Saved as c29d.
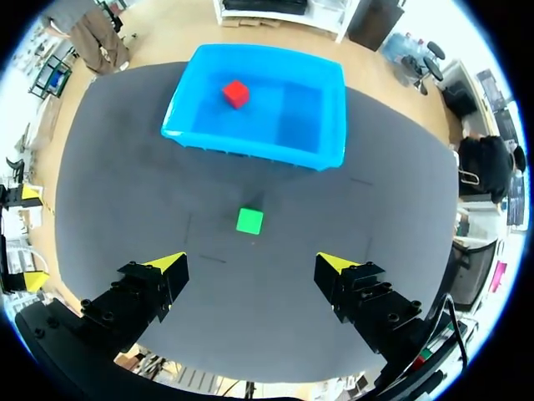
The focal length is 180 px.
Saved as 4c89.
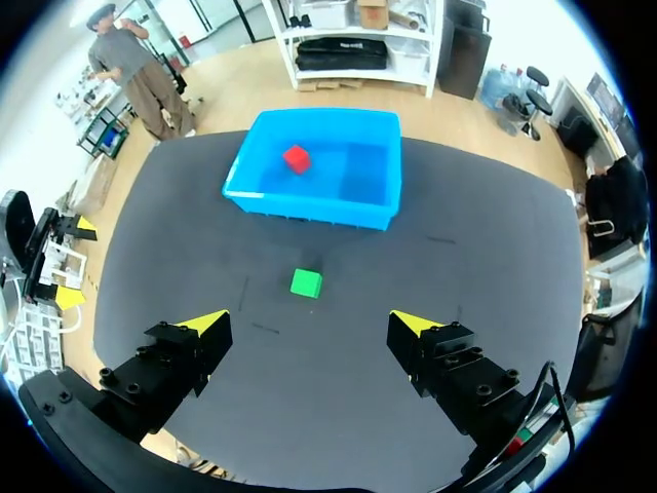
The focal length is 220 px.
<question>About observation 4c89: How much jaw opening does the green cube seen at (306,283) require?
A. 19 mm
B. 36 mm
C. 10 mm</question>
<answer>B</answer>
